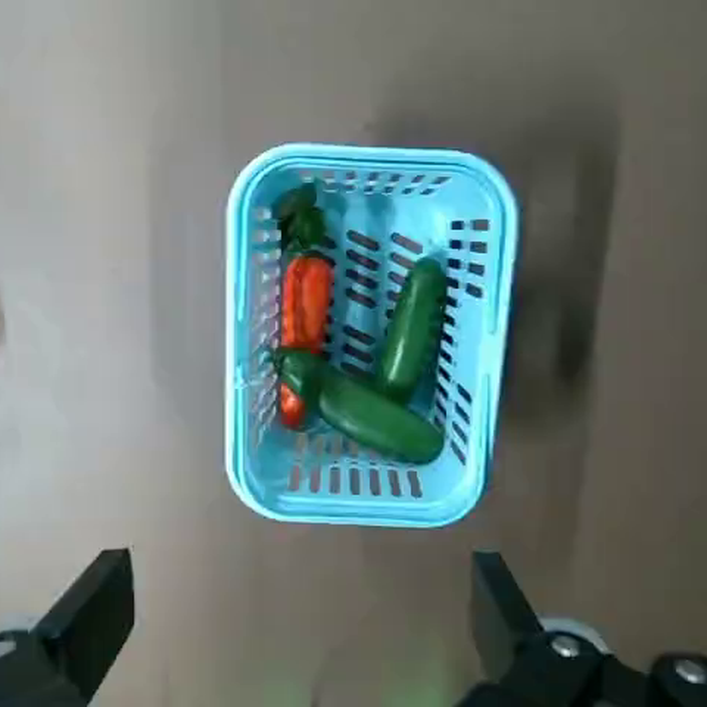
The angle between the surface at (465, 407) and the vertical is 4°.
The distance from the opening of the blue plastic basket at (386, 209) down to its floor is 15 cm.
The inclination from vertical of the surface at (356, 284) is 90°.
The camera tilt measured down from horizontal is 78°.
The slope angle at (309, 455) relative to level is 85°.
